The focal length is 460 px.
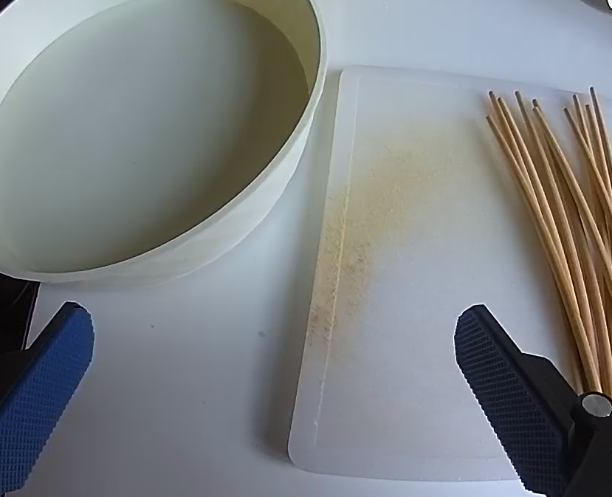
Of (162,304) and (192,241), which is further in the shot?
(162,304)

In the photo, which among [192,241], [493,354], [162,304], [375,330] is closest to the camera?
[493,354]

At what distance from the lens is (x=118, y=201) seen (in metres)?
0.271

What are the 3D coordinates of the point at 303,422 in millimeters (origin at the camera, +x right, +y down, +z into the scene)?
(0, 96, 237)

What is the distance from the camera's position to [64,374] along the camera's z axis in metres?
0.089

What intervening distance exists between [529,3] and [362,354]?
0.362 meters

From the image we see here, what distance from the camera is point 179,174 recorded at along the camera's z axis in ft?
0.906

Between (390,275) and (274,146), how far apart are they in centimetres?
10.8

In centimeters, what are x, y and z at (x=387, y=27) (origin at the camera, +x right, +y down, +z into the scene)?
(7.2, -18.2, 34.3)

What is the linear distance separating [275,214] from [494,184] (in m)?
0.144

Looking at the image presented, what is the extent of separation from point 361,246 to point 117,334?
16.1 cm

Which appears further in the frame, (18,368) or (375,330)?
(375,330)

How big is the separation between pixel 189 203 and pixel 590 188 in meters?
0.271

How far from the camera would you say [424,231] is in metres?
0.269

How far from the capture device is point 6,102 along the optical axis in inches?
12.04

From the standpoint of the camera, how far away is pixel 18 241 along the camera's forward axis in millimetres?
263

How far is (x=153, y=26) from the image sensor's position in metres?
0.324

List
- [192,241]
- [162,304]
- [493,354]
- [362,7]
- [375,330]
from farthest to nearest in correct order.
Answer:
[362,7] > [162,304] > [375,330] > [192,241] > [493,354]

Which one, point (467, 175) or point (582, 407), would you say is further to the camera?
point (467, 175)

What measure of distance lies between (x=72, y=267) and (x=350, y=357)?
175 mm

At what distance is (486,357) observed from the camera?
0.096 m

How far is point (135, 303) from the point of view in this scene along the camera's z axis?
0.893 feet

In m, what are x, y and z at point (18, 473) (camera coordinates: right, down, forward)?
(-0.052, 0.045, 0.065)
